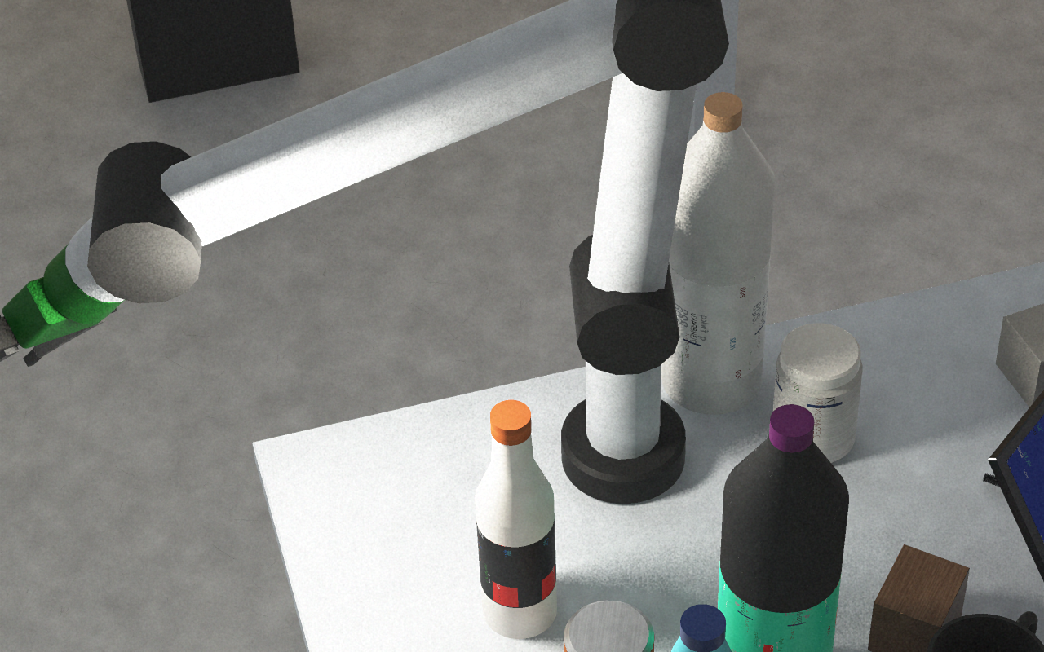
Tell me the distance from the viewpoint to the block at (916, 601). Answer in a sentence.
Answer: The distance from the camera to the block at (916, 601) is 1.78 metres.
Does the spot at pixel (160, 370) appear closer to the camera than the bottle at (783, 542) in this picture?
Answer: No
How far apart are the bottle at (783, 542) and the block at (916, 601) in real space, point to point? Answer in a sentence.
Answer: The actual distance between the bottle at (783, 542) and the block at (916, 601) is close to 0.22 metres.
